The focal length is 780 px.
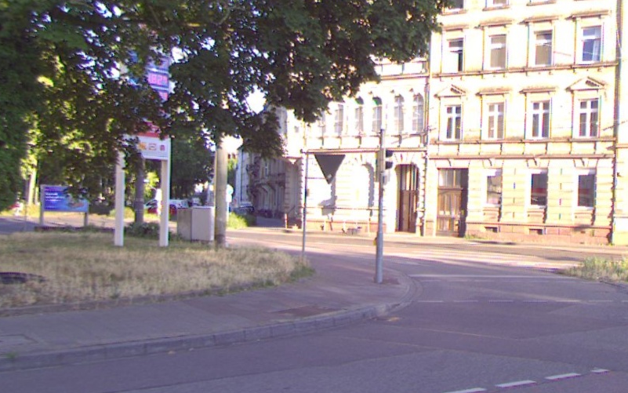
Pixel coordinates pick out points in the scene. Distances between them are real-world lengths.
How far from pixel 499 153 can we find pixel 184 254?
26905 mm

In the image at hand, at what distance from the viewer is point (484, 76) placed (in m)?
43.2

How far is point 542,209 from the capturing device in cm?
4111

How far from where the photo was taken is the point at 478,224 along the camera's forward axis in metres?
43.1

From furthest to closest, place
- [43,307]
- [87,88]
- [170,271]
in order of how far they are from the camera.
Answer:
[87,88], [170,271], [43,307]

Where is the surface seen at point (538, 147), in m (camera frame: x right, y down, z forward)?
(12.12, -2.51, 41.26)

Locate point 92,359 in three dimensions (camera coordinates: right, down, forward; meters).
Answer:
(-2.45, 1.75, 8.84)

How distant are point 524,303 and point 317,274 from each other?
5274 mm

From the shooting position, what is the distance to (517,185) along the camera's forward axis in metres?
41.9

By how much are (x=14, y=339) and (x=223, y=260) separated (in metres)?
8.99

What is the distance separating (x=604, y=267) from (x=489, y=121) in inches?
936

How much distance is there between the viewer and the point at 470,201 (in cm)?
4344

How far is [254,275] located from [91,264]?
10.4 ft

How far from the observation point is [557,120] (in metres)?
40.7

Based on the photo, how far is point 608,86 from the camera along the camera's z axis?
3912 cm

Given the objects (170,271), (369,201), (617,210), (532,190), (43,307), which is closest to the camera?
(43,307)

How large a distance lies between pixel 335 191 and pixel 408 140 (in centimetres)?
595

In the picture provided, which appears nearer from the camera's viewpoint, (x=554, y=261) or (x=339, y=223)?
(x=554, y=261)

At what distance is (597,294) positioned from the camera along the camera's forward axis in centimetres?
1587

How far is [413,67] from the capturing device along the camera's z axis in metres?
46.1

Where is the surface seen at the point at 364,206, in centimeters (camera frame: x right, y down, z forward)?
(316, 60, 4782)

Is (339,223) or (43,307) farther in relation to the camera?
(339,223)

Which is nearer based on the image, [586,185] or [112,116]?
[112,116]
